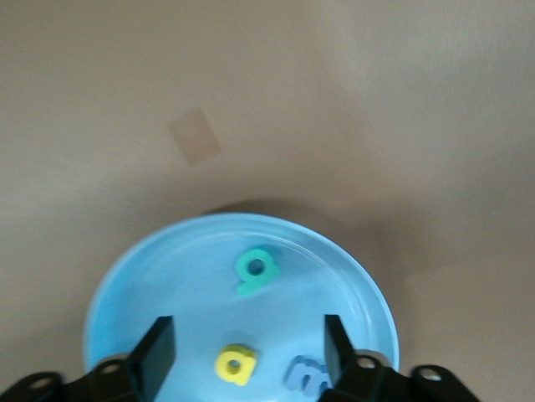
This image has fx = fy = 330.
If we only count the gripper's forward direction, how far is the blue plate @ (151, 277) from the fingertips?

39 mm.

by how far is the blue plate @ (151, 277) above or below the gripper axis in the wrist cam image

Up 13 mm.

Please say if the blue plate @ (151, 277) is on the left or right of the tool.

Left.

